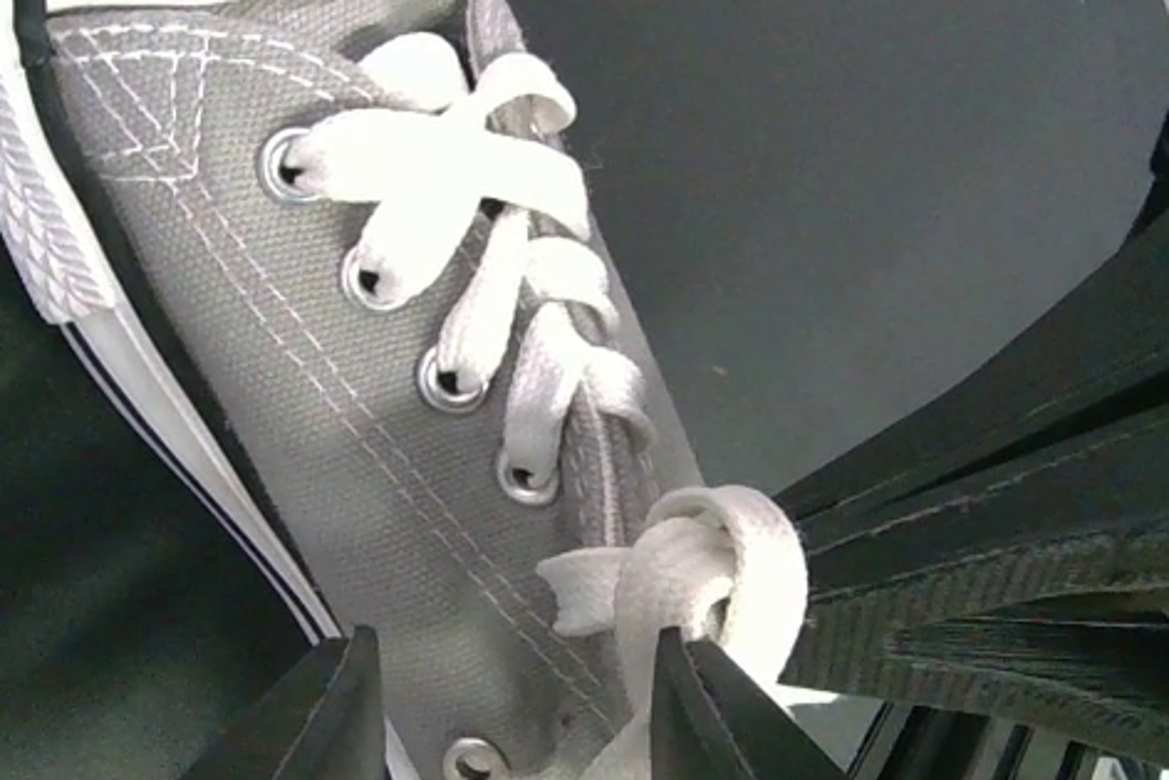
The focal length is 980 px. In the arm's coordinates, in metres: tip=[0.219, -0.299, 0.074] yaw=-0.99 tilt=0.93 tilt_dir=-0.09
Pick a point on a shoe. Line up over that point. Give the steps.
Shoe: pixel (263, 122)
Where the gripper would land: (230, 650)
Offset right in the image ≈ -0.020 m (as if seen from straight overhead; perspective puts the point's pixel right of the landing spot)
Offset up in the image ≈ 0.064 m
Image right, in the arm's axes = (cos(yaw), sin(yaw)) = (cos(-0.99), sin(-0.99)) = (0.549, -0.836)
Image up, in the arm's axes = (-sin(yaw), cos(yaw)) = (0.836, 0.549)
Move = offset right × image right + offset up × image up = -0.020 × (0.549, -0.836) + 0.064 × (0.836, 0.549) = (0.043, 0.052) m
Goal = tip + move = (0.219, -0.299) + (0.043, 0.052) = (0.262, -0.247) m
Distance to move = √(0.043² + 0.052²) = 0.067 m
Lined up before moving (within 0.02 m)? 0.067 ≥ 0.02, so no
